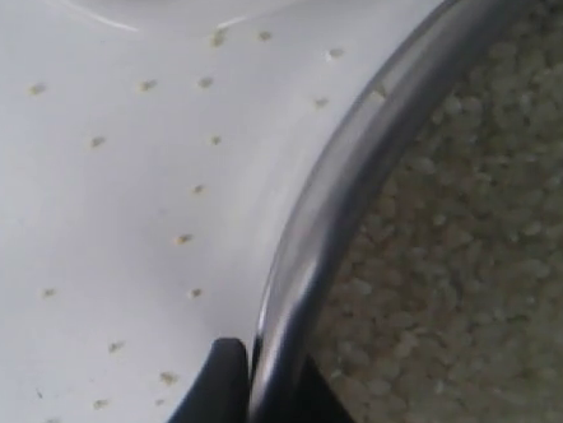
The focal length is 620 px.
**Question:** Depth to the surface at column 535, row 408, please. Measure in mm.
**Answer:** 132 mm

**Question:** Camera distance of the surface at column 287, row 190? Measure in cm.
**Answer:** 12.6 cm

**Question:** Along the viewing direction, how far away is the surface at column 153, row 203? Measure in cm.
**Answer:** 12.4 cm

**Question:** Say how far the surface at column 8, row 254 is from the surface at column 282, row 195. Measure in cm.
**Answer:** 5.6 cm

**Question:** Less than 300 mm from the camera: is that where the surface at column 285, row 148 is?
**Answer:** Yes

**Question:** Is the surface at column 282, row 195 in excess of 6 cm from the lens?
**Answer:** Yes

